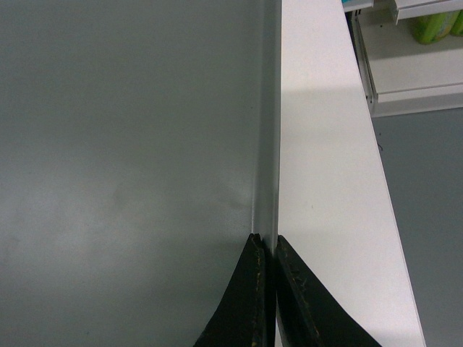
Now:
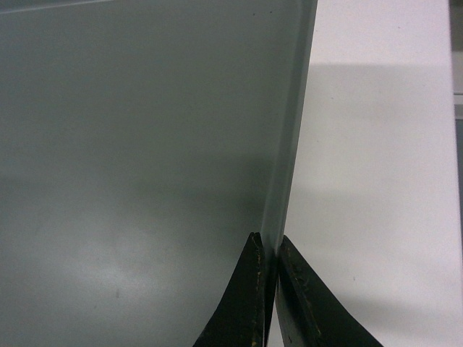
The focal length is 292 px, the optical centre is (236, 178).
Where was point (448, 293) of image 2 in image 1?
[381, 251]
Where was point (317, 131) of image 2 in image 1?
hidden
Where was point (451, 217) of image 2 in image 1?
[371, 190]
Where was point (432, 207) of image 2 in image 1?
[356, 185]
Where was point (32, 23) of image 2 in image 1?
out of view
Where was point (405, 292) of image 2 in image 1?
[349, 258]
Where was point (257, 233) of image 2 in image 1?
on the gripper
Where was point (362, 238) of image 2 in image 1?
[307, 223]
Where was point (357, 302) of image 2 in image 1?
hidden
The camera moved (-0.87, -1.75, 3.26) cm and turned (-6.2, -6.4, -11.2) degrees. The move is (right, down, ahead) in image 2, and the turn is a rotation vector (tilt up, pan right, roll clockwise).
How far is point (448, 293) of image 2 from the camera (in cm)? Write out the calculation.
Same point in image 1: (381, 251)
Lens distortion: small
Without the rotation = (381, 251) rotated by (6.2, 6.4, 11.2) degrees = (404, 252)
Parallax in x = 404 - 448 = -44 px
Pixels from centre = 404 - 236 = 168 px
Depth = (focal length * move right - pixels from centre * move ahead) / parallax = (292 * (-0.87) - 168 * 3.26) / (-44) = (-254.04 - 547.68) / (-44) = -801.72 / (-44) = 18.2 cm
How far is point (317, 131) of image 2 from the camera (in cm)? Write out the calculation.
Same point in image 1: hidden, so can't triangulate
Depth ~ 24.4 cm
